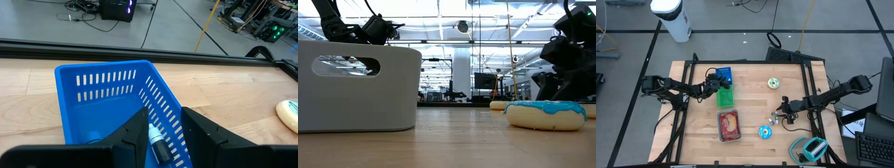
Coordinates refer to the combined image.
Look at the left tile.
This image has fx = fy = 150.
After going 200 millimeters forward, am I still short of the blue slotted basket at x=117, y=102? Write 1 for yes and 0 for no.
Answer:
0
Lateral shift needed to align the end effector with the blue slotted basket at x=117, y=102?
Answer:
Left 5.7 centimeters
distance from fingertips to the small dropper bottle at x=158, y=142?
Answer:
7.8 centimeters
